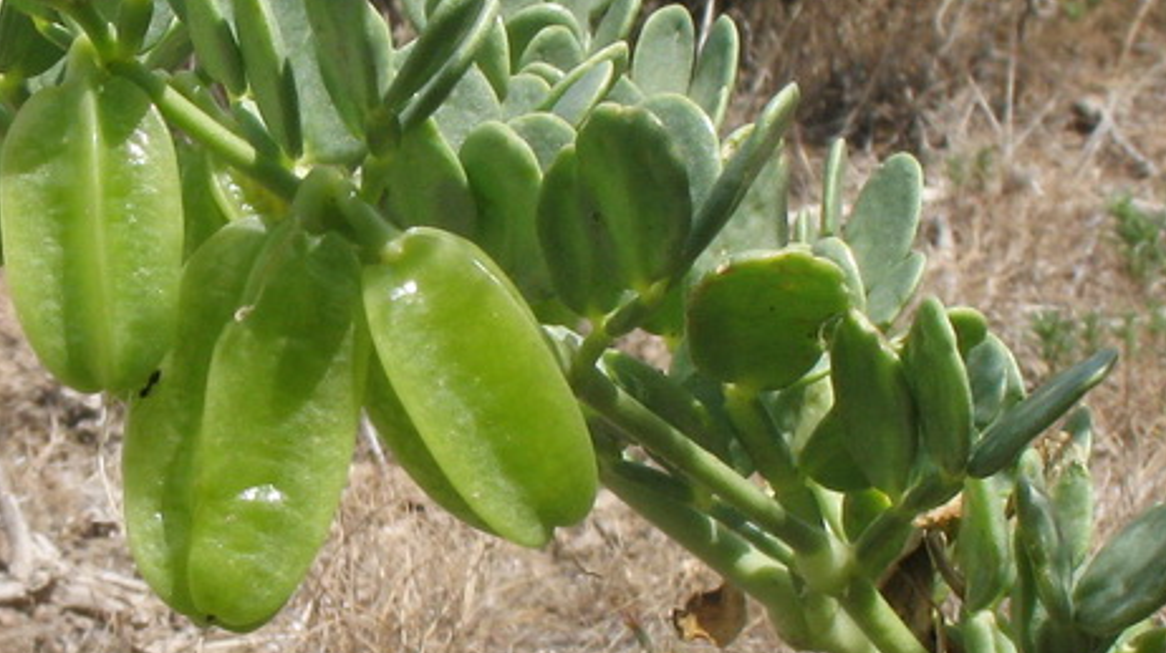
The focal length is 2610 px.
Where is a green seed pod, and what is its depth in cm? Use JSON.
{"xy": [246, 422], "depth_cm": 18.3}
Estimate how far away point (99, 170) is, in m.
0.188
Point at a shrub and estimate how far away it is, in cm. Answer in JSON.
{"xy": [273, 225], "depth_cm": 19.1}
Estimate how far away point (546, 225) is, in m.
0.201
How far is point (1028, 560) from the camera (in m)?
0.238
